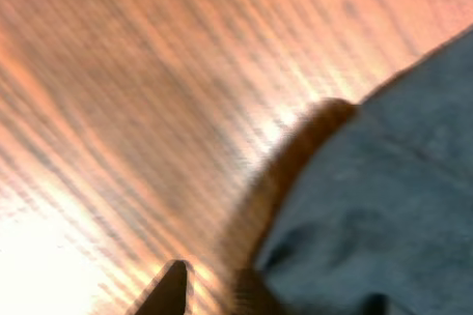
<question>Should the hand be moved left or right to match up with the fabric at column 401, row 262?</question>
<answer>right</answer>
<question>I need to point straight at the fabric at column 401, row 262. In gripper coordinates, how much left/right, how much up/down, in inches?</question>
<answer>right: 3.3in; down: 1.3in</answer>
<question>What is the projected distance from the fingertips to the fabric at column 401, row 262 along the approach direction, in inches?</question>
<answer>1.7in</answer>
